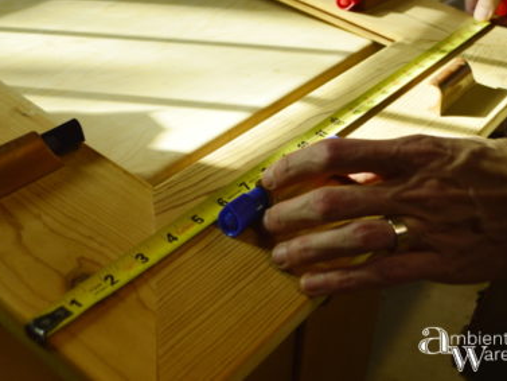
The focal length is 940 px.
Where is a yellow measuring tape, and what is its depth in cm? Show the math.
Pixel: (227, 193)
Edge pixels: (30, 334), (486, 23)
Size in pixels = sqrt((486 - 30)^2 + (334 - 23)^2) = 552 px
Physical size: about 42.0 cm
Depth = focal length * physical size / size in pixels = 940 * 42.0 / 552 = 71.5 cm
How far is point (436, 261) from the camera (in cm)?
74.0
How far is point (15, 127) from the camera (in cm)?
80.0
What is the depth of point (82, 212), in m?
0.734
